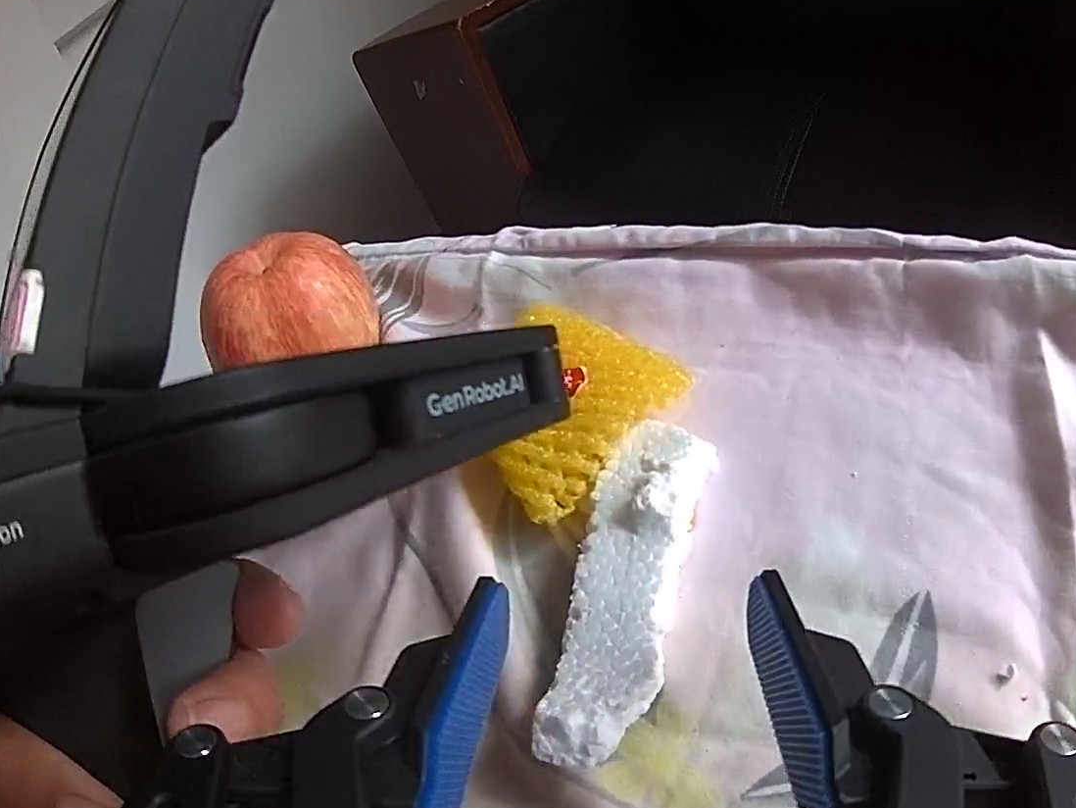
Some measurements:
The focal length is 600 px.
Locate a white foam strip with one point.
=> (625, 612)
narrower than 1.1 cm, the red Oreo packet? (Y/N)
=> No red Oreo packet in view
